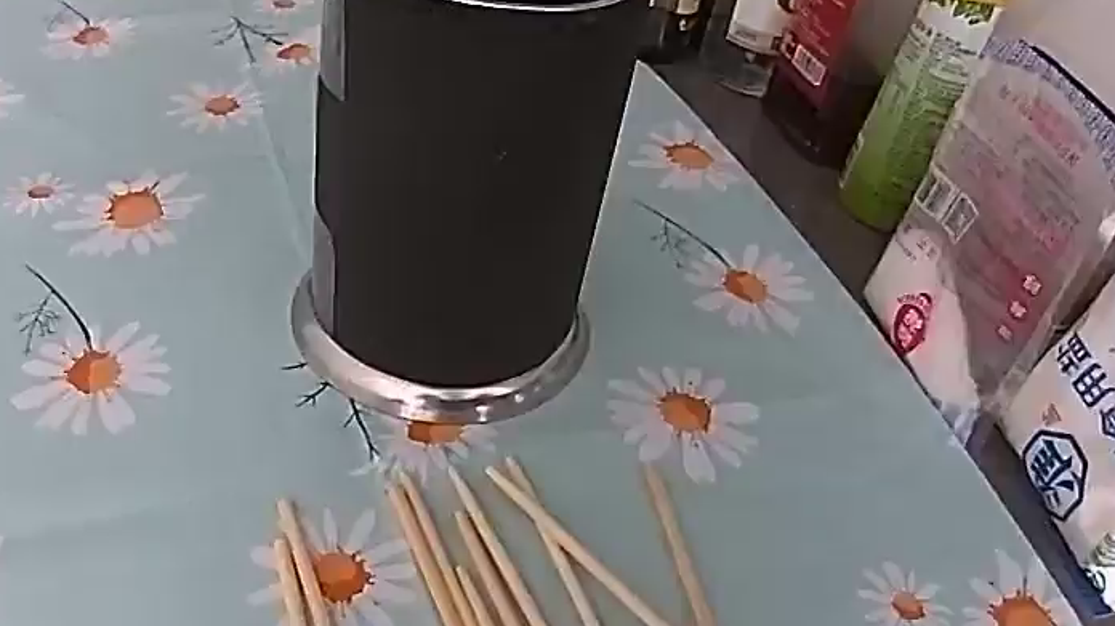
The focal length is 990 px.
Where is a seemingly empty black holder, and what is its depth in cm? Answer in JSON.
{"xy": [471, 151], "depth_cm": 29.4}
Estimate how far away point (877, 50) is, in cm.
50.2
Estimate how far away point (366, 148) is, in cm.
30.5
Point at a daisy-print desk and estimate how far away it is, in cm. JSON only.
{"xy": [175, 263], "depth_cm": 40.9}
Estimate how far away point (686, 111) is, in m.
0.557
